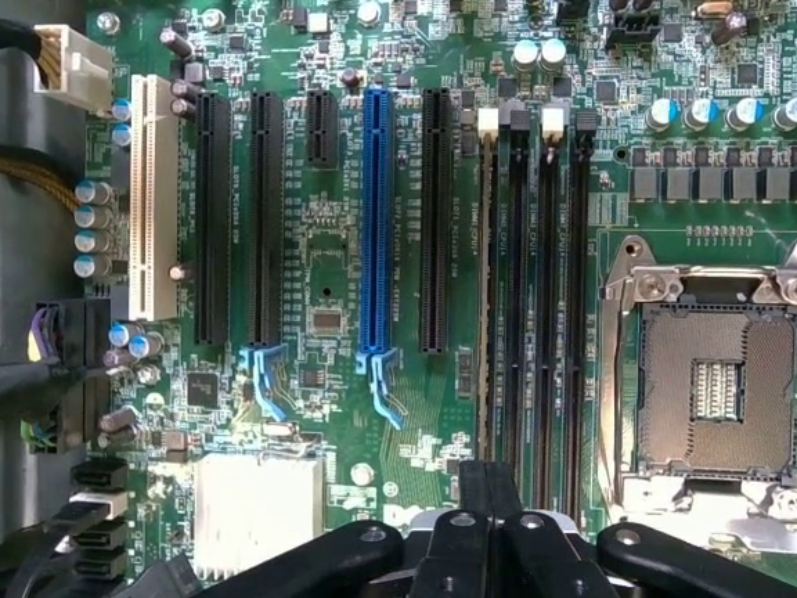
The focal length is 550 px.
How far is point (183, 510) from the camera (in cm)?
20.4
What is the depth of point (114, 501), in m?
0.200
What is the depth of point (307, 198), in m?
0.198
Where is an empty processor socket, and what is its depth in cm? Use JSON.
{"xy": [718, 377], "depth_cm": 18.2}
